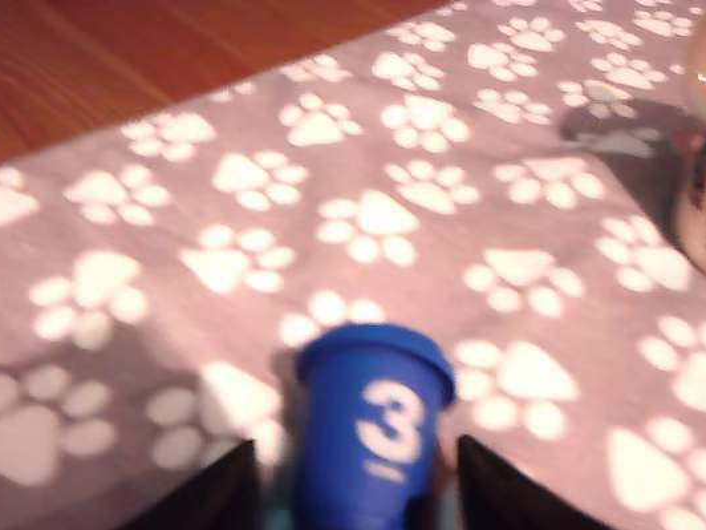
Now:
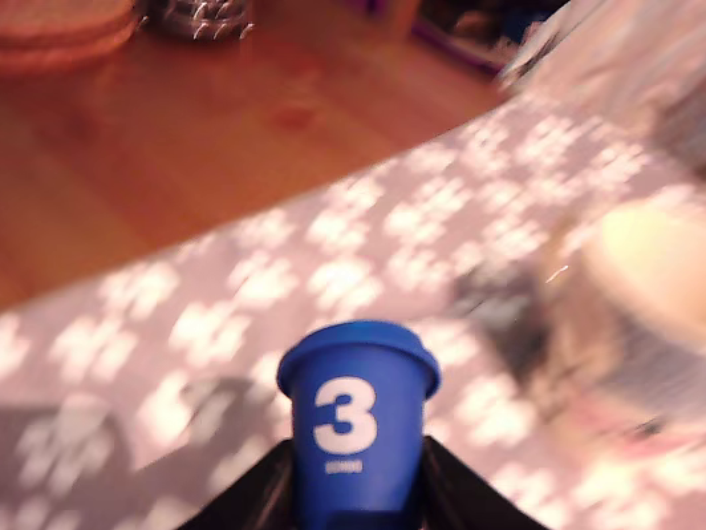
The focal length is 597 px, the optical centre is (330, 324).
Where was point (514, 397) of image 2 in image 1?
[661, 243]
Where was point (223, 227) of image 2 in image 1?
[259, 77]
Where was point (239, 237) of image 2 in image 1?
[281, 84]
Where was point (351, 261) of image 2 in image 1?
[424, 103]
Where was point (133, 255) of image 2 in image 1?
[153, 106]
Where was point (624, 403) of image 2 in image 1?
out of view
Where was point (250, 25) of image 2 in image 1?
out of view
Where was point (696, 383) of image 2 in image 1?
out of view
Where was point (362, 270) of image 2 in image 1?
[441, 111]
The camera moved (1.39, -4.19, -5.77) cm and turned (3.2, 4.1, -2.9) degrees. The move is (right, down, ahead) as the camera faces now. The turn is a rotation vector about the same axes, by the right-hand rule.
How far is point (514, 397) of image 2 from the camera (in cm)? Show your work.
Same point in image 1: (661, 243)
Lens distortion: small
Without the rotation = (661, 243) rotated by (-3.2, -4.1, 2.9) degrees = (608, 294)
Disparity in y = 294 - 397 = -103 px
Pixels from centre = 294 - 324 = -30 px
Depth = (focal length × move down - pixels from centre × move ahead) / disparity = (597 × (-4.19) - (-30) × (-5.77)) / (-103) = (-2501.43 - 173.1) / (-103) = -2674.53 / (-103) = 26.0 cm
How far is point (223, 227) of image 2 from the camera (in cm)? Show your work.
Same point in image 1: (259, 77)
Lens distortion: small
Without the rotation = (259, 77) rotated by (-3.2, -4.1, 2.9) degrees = (229, 109)
Disparity in y = 109 - 227 = -118 px
Pixels from centre = 109 - 324 = -215 px
Depth = (focal length × move down - pixels from centre × move ahead) / disparity = (597 × (-4.19) - (-215) × (-5.77)) / (-118) = (-2501.43 - 1240.55) / (-118) = -3741.98 / (-118) = 31.7 cm
